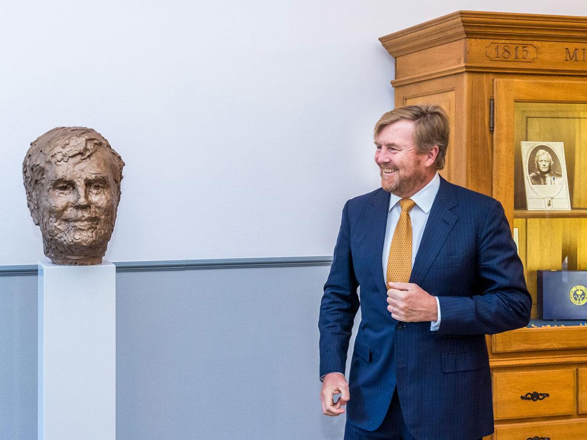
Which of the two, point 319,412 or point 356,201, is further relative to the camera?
point 319,412

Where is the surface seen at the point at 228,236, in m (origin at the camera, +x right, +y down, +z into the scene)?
(-0.28, 0.07, 3.07)

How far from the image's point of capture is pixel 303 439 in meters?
3.18

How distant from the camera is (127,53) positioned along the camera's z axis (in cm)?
291

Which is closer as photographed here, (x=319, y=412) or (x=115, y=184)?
(x=115, y=184)

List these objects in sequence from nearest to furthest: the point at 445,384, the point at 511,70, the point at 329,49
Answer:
1. the point at 445,384
2. the point at 511,70
3. the point at 329,49

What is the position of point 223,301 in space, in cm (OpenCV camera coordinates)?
(-30, 35, 307)

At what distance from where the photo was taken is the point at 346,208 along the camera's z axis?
229cm

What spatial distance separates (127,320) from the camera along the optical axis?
2.95m

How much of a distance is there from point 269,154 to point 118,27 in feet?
2.63

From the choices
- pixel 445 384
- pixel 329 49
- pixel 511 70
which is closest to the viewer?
pixel 445 384

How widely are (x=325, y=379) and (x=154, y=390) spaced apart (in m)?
1.15

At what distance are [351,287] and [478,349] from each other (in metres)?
0.43

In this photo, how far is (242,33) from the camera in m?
3.05

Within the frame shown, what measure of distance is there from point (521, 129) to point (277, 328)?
4.34 ft

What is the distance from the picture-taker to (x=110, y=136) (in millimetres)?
2909

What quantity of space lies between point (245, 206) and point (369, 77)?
81cm

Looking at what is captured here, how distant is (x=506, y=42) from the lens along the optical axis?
2.64m

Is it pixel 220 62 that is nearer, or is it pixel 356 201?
pixel 356 201

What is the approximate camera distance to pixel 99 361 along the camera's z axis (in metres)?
2.29

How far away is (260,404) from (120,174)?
130 cm

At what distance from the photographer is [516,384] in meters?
2.70

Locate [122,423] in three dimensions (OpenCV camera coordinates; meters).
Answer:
(-0.70, 0.84, 2.96)
